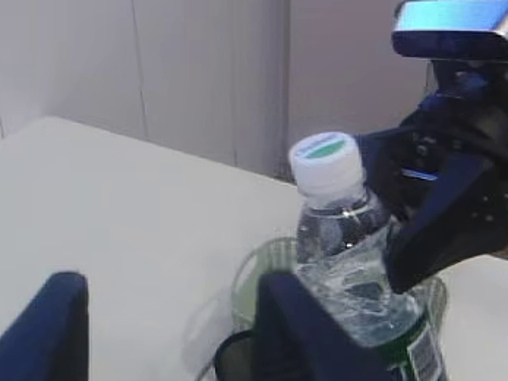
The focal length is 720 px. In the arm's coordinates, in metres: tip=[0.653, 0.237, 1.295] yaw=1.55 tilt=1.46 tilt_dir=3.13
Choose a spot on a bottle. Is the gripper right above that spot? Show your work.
Bottle: pixel (355, 261)
Going straight down, the gripper lands: below the image
Gap right in the image: about 0.085 m
Gap up in the image: about 0.202 m
Image right, in the arm's axes = (cos(yaw), sin(yaw)) = (cos(1.55), sin(1.55)) = (0.021, 1.000)
Image up, in the arm's axes = (-sin(yaw), cos(yaw)) = (-1.000, 0.021)
Move = gap right * image right + gap up * image up = 0.085 * (0.021, 1.000) + 0.202 * (-1.000, 0.021) = (-0.200, 0.089) m
Goal = tip + move = (0.653, 0.237) + (-0.200, 0.089) = (0.453, 0.326) m
Distance to move = sqrt((-0.200)^2 + 0.089^2) = 0.219 m
Lined up (within 0.02 m)? 0.219 >= 0.02, so no
